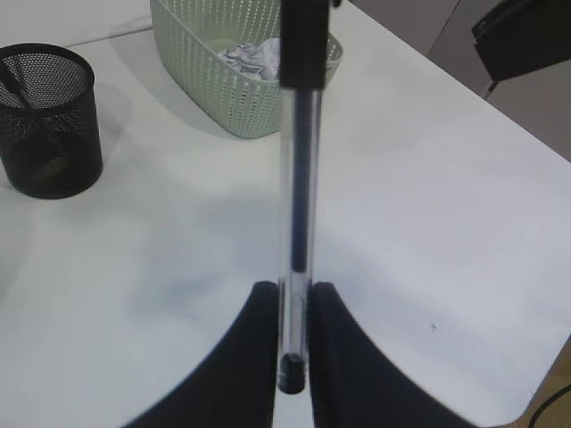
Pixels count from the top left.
**If I drew a straight line from the point at (527, 283) to the point at (343, 242), how long would it be in centimetres? Format: JSON**
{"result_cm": 20.1}

**If I drew a straight line from the point at (358, 290) to the point at (293, 147), how long would it be in centimetres? Format: JSON**
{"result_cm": 32.9}

**If I drew a straight line from the point at (306, 315) to the point at (454, 215), how long would it be in centimetres? Format: JSON**
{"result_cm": 42.5}

**Estimate the camera's range to the point at (527, 283). I need it in centimetres. Format: JSON**
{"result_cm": 46.3}

**Depth estimate for the point at (358, 290), please. I need it in centimetres. Format: JSON**
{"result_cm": 40.8}

